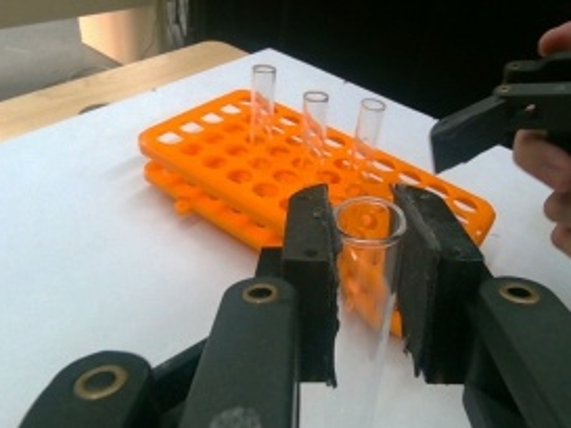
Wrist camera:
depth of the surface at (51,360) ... 25 cm
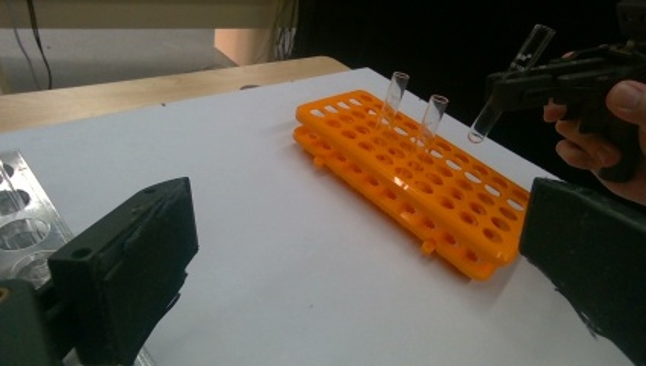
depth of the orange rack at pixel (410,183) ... 29 cm
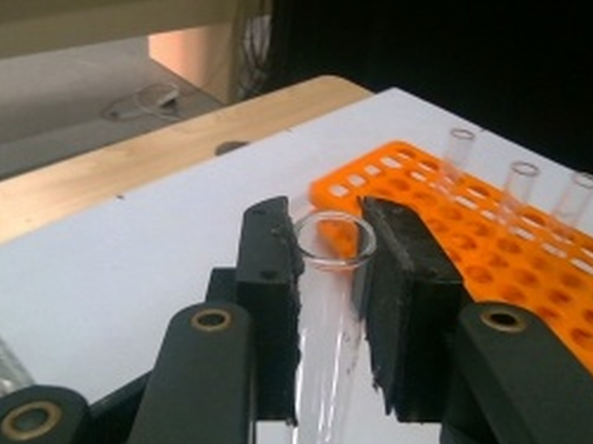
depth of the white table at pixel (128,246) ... 37 cm
